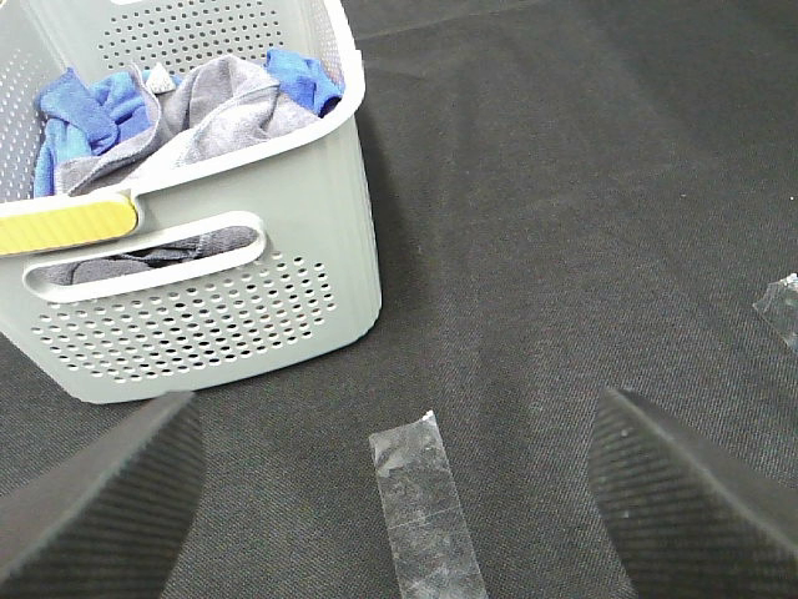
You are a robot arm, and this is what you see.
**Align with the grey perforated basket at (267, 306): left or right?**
Should be left.

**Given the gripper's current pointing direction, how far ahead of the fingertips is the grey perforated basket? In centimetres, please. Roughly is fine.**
Still 24 centimeters.

